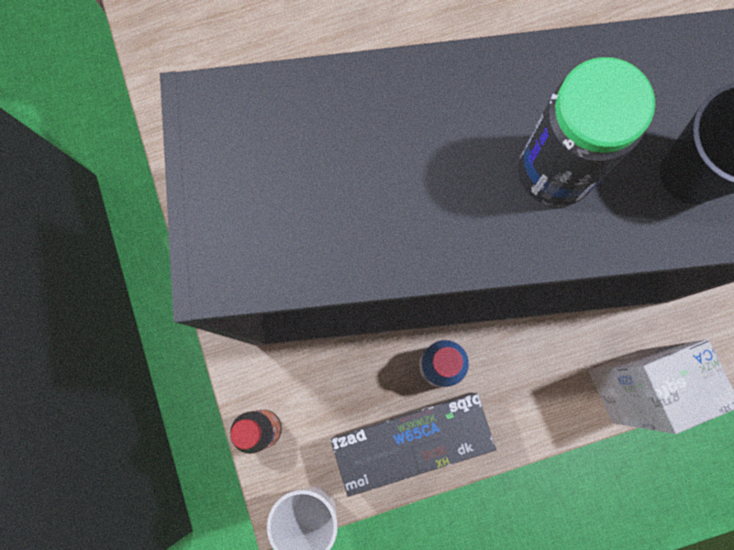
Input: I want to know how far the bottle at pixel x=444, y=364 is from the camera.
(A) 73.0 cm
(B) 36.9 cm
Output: A
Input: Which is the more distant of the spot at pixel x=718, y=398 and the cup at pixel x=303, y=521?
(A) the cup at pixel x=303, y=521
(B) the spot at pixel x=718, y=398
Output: A
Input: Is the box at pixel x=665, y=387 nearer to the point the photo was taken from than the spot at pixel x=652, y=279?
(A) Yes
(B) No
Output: A
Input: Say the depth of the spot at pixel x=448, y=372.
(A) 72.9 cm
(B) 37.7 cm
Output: A
